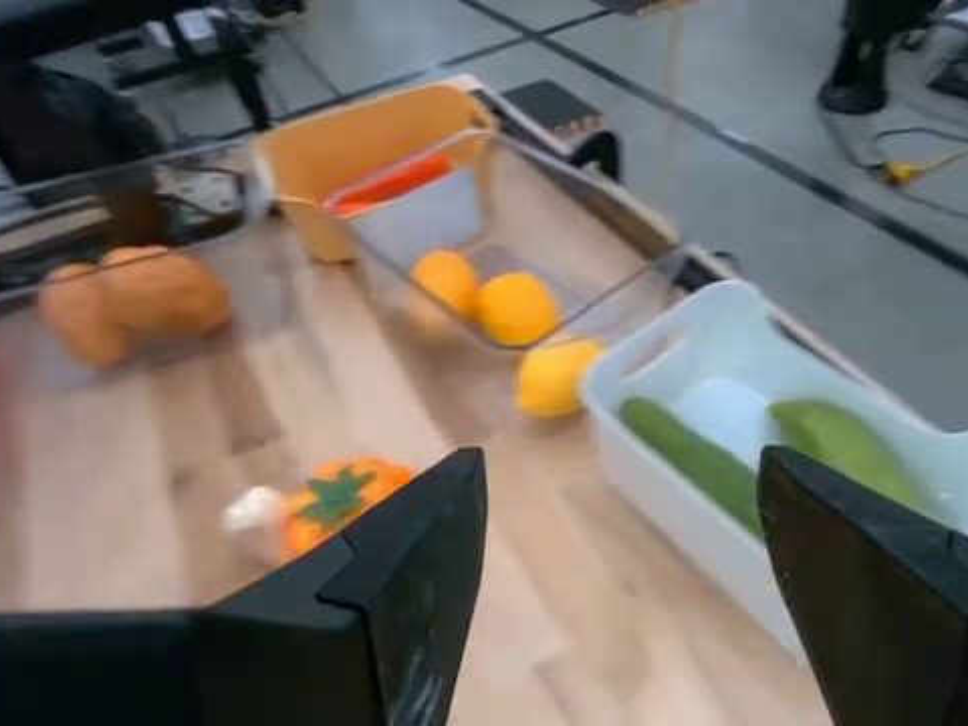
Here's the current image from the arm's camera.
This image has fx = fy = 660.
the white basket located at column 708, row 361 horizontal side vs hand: right
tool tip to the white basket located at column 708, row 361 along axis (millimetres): 330
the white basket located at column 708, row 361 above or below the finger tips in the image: above
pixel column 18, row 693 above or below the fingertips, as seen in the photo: below
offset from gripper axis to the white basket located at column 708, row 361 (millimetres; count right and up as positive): [90, -99]
